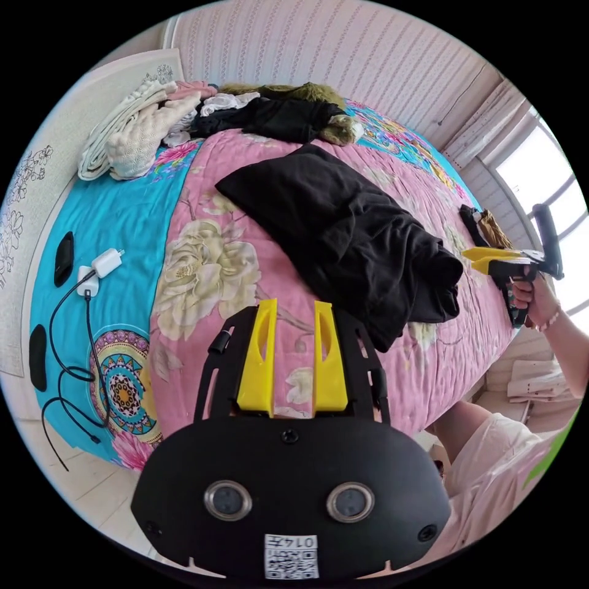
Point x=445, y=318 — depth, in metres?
Its depth is about 0.25 metres.
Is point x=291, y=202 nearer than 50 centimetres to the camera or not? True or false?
true
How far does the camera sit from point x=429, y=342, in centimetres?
That's 26 centimetres.
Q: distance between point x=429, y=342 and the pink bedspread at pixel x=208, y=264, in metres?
I'd say 0.40 metres.
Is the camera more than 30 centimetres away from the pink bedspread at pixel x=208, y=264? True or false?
false
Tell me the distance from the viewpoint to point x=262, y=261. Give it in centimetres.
Maybe 24 centimetres.
